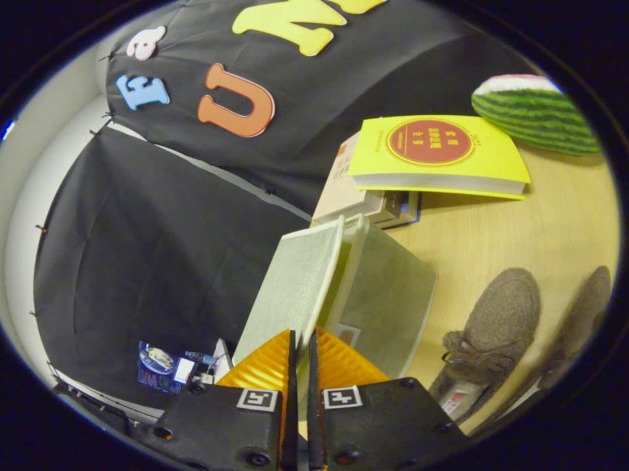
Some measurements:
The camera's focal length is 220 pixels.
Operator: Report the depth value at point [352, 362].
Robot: 8.8 cm
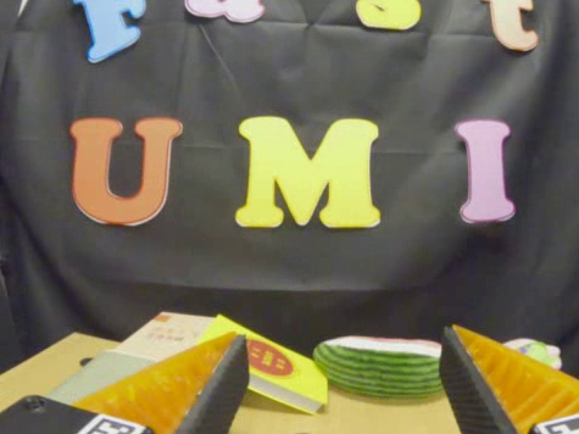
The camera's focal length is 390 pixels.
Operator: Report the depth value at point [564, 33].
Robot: 84.2 cm
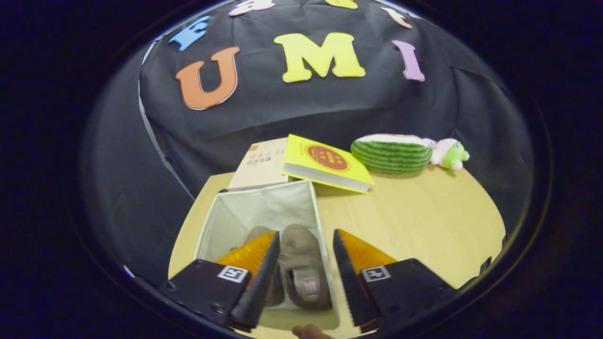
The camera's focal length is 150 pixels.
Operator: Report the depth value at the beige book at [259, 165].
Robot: 41.5 cm
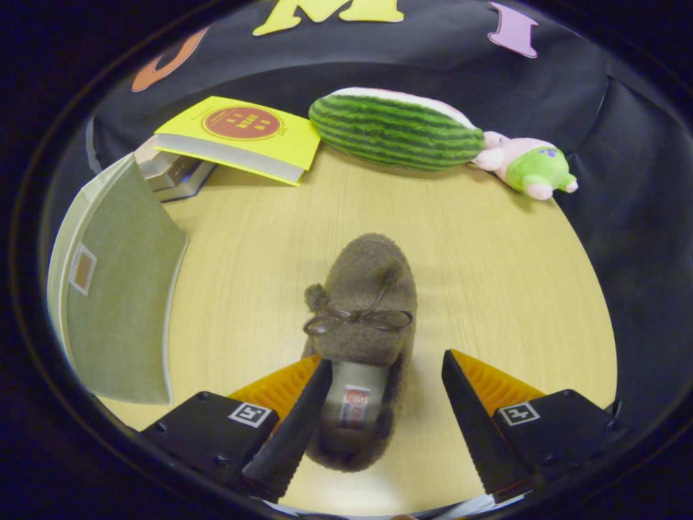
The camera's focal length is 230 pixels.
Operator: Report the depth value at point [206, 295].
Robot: 22.8 cm
